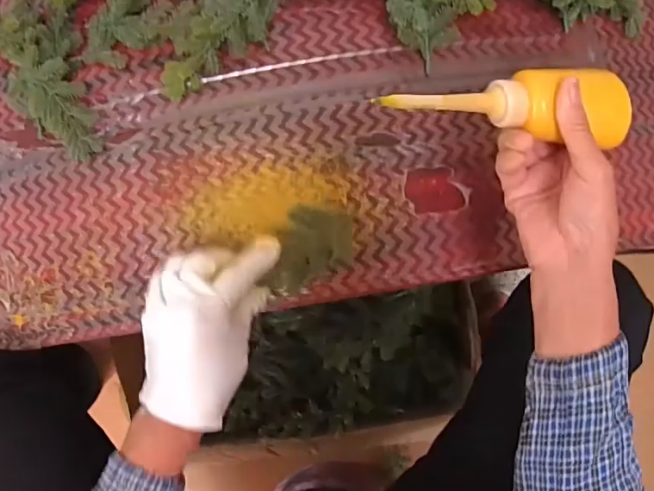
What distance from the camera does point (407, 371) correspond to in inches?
25.11

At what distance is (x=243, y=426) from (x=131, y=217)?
0.315 m

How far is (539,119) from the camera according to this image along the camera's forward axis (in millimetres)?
310

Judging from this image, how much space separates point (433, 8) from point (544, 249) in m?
0.232

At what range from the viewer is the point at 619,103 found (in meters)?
0.316

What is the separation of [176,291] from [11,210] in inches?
8.82

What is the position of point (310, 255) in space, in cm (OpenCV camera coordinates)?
(-1.3, 0.8, 43.4)

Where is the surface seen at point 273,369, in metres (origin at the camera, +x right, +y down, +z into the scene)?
(-0.064, 0.149, 0.627)

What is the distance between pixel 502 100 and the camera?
0.305 meters

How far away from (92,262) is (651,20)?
24.73 inches

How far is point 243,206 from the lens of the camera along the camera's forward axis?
0.443 metres

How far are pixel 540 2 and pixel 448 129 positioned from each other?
18.0cm

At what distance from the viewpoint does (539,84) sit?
308mm

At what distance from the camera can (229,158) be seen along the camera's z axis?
0.444m

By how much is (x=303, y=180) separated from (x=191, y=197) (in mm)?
97

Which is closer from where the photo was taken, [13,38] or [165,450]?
[165,450]

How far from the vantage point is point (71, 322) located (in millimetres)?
436

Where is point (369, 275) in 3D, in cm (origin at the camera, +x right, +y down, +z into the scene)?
(3.5, 2.4, 44.3)

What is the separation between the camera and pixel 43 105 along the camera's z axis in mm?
408

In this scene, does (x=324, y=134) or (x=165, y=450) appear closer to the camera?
(x=165, y=450)
